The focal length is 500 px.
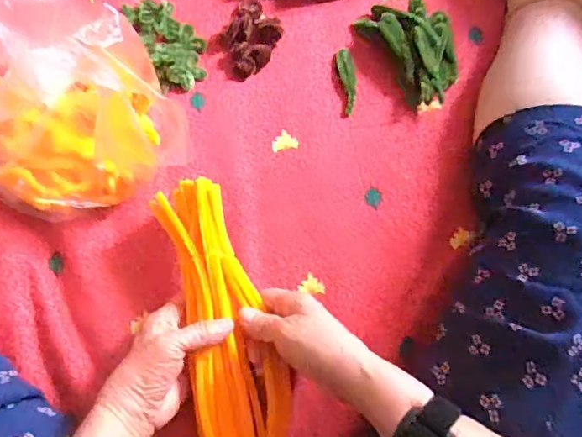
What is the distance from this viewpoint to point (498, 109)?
1.688 feet

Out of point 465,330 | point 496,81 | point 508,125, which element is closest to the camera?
point 465,330

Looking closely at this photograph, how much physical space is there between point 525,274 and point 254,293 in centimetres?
22.1

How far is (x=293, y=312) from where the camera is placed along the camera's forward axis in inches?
16.30

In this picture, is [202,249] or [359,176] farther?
[359,176]

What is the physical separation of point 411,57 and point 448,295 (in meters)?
0.249

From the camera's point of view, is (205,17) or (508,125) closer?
(508,125)

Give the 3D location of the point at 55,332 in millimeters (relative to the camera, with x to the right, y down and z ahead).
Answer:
(-215, 104, 452)

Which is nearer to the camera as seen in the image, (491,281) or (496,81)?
(491,281)

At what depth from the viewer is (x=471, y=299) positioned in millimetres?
422

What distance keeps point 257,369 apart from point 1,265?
250mm

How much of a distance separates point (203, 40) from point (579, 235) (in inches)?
16.00

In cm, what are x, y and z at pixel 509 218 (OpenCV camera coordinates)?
(18.6, 0.0, 43.4)

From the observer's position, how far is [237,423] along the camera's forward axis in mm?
420

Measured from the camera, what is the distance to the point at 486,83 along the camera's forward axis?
0.538 metres

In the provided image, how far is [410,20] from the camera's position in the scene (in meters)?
0.530

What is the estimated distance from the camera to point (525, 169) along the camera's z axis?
1.466ft

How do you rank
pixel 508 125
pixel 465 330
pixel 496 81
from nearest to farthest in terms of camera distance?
pixel 465 330 → pixel 508 125 → pixel 496 81

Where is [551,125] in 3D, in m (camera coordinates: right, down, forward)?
(0.231, -0.082, 0.453)

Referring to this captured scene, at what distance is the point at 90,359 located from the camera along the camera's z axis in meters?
0.452

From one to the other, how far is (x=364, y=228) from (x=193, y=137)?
7.81 inches

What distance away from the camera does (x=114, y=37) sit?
39.0 centimetres

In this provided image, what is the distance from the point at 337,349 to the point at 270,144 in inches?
9.23
